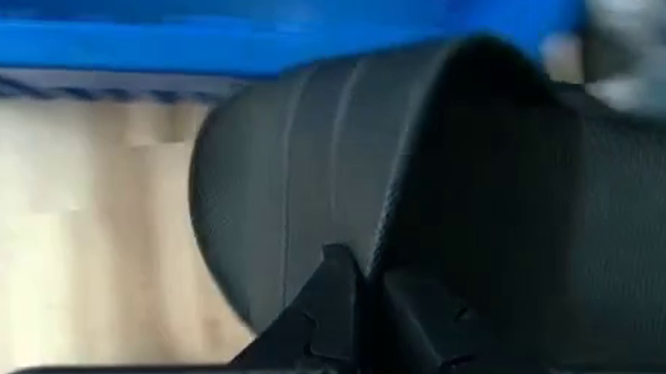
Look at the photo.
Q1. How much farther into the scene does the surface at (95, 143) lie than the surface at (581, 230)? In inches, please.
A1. 8.4

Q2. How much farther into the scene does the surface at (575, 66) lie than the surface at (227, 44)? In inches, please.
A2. 8.1

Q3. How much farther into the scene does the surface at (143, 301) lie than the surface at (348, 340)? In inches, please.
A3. 12.2

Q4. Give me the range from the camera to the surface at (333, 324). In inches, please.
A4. 2.7

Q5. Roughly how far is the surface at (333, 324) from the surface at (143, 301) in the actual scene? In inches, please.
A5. 13.7

